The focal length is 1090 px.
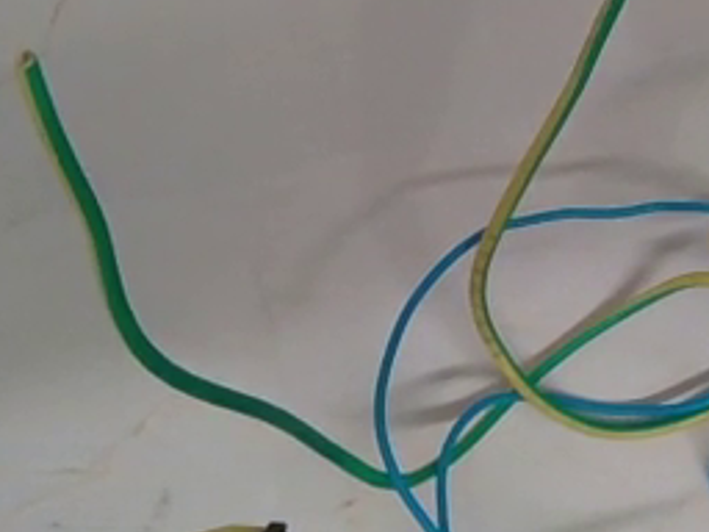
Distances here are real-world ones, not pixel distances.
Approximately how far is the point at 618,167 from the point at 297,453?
8.5 cm

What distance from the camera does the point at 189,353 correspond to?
22.0 centimetres

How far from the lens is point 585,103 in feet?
0.73

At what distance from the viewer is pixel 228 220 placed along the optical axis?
0.22 m

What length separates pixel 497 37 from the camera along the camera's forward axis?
22.5cm

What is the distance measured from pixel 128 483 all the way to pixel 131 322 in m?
0.03

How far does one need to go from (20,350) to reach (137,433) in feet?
0.09

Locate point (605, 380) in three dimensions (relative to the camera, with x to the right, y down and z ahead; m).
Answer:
(0.050, 0.023, 0.215)

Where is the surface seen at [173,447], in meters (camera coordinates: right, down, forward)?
(-0.033, 0.034, 0.219)

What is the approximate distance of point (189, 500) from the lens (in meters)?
0.22

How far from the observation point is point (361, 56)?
0.23 m

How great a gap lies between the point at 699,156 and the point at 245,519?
11.5cm

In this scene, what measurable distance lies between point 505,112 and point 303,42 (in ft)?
0.14

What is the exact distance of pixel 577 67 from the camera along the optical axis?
0.22 m

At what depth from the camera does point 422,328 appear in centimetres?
21.9

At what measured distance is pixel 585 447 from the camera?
0.703 ft

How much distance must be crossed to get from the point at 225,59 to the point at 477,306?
0.236ft

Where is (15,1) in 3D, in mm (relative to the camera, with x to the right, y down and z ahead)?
(-68, -54, 231)
